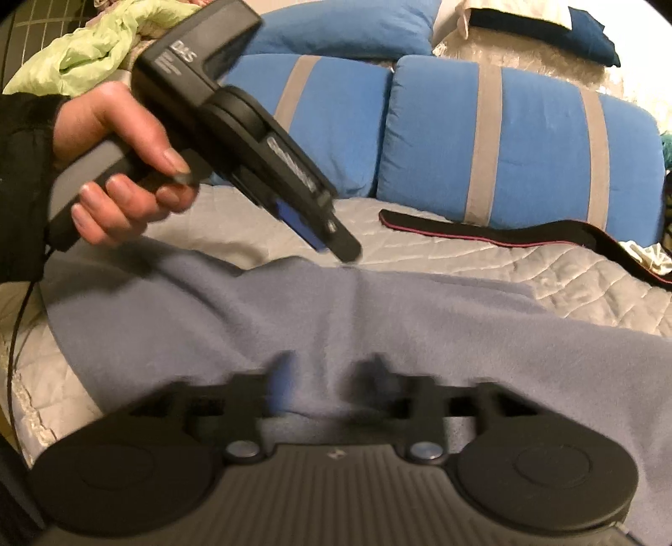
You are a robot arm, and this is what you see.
Query: For this image, is the spot at (420,249) less than 0.8 m away from the camera?
a) Yes
b) No
Result: a) Yes
Query: What is the distance between the camera and the spot at (476,166)?
a) 3.211 m
b) 0.451 m
c) 1.669 m
d) 0.867 m
Result: b) 0.451 m
Query: whether the spot at (434,32) is farther from the viewer than the spot at (309,233)
a) Yes
b) No
Result: a) Yes
Query: Guess how far the spot at (458,505) is from the lens.
a) 0.028 m
b) 0.085 m
c) 0.040 m
d) 0.059 m
Result: c) 0.040 m
Query: What distance separates the spot at (111,174) from the camera?
a) 0.092 m
b) 0.197 m
c) 0.134 m
Result: c) 0.134 m
Query: Give an estimate of the distance between the spot at (458,505) and the spot at (476,166).
a) 0.518 m
b) 0.301 m
Result: a) 0.518 m
